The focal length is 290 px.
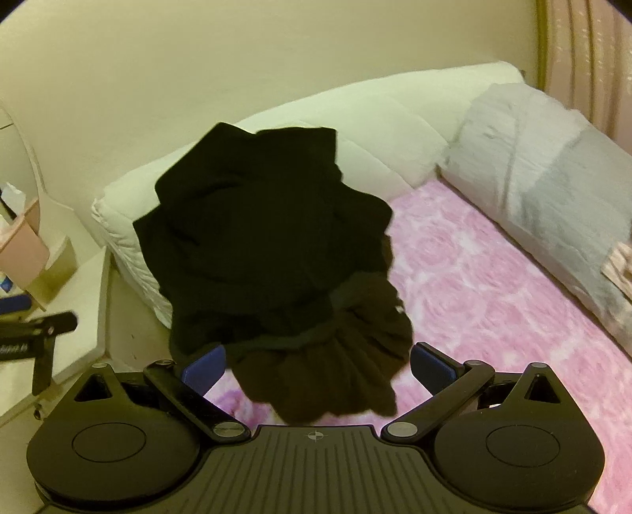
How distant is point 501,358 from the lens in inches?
15.81

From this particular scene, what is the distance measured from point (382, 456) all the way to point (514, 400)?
0.042m

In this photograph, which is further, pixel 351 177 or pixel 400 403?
pixel 351 177

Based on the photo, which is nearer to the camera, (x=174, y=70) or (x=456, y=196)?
(x=174, y=70)

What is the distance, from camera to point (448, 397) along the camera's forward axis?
6.9cm

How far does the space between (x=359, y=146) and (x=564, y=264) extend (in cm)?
48.9

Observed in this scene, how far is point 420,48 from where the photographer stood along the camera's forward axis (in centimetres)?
67.9

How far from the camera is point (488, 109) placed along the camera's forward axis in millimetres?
566

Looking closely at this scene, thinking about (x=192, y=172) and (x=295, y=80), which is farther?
(x=295, y=80)

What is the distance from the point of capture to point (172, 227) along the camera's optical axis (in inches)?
18.24

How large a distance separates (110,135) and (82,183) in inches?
5.09

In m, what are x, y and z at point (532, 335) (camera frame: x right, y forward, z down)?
(0.389, 0.407, 0.106)

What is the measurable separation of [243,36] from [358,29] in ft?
1.036

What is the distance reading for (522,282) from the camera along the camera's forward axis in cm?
47.5

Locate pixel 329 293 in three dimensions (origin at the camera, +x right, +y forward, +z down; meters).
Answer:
(0.023, 0.428, 0.027)

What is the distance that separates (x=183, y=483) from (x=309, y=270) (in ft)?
1.264

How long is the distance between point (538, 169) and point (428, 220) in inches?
11.47

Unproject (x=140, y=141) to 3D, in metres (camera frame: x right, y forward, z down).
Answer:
(-0.391, 0.533, -0.304)

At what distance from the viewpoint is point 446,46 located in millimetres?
703

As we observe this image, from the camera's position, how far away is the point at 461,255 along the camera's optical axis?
1.801ft

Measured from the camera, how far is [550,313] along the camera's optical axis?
42.0 centimetres
